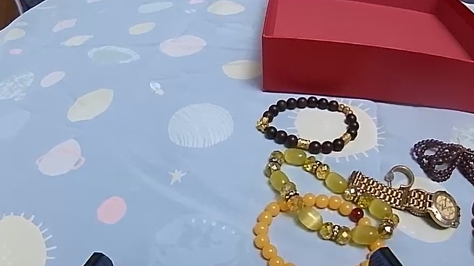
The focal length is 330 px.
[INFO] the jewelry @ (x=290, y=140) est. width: 3in.
